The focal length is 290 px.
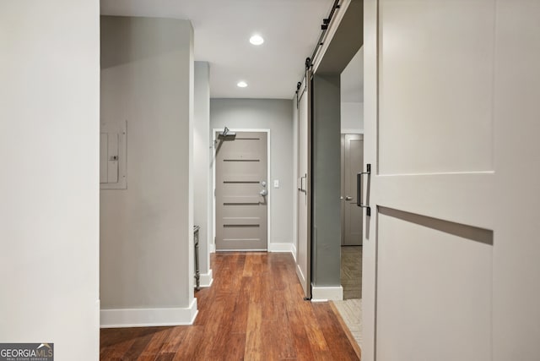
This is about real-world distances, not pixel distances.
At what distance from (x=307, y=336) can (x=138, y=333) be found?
128 cm

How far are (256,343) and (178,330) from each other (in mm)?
655

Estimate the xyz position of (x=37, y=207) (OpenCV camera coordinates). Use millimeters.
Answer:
(-660, 77, 822)

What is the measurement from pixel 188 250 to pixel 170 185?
558 mm

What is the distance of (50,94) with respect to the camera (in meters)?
0.86

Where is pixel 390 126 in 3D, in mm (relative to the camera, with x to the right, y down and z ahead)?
(491, -221, 1183)

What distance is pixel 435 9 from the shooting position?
2.83 feet

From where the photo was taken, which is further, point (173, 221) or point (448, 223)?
point (173, 221)

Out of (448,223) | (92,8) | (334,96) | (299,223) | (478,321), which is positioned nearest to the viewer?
(478,321)

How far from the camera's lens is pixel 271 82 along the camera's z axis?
390 centimetres

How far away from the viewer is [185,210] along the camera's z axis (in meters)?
2.38

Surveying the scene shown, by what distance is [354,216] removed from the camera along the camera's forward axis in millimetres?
5254

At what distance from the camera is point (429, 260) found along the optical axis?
90 cm

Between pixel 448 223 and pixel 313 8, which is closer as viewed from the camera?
pixel 448 223

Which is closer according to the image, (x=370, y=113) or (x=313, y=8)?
(x=370, y=113)

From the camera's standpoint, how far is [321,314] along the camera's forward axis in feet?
8.20

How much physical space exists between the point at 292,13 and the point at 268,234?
134 inches

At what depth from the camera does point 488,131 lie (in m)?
0.66

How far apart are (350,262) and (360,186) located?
2.96m

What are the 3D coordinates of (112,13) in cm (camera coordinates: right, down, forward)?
(-123, -131, 226)

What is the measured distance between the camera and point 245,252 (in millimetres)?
4805

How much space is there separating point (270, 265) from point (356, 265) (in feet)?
3.93

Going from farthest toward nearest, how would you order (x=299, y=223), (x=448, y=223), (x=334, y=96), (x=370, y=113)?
(x=299, y=223) > (x=334, y=96) > (x=370, y=113) > (x=448, y=223)
